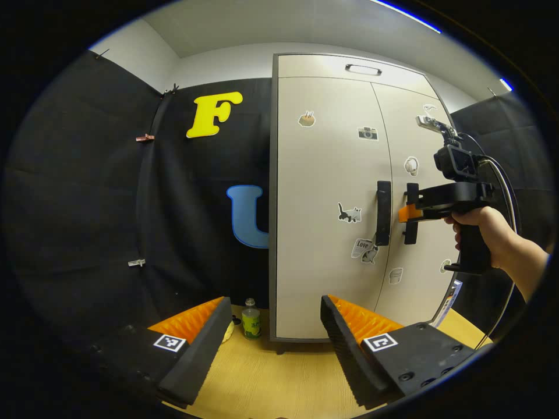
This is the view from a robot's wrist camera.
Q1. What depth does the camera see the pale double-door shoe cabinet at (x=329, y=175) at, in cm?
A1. 37.1 cm

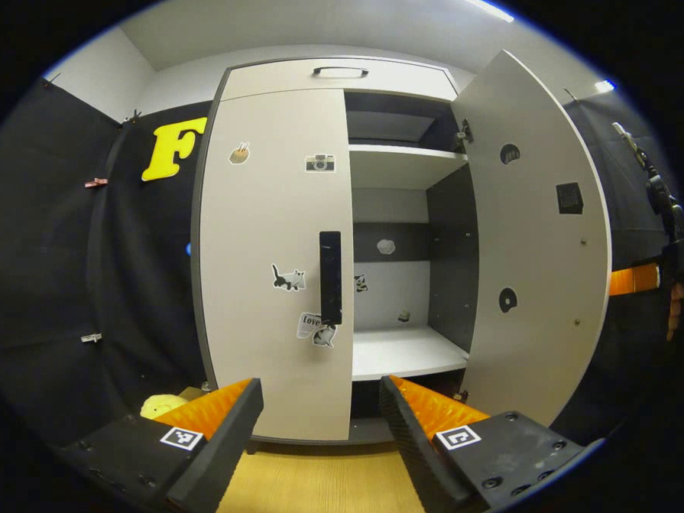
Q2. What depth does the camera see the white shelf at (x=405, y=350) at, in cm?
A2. 49.8 cm

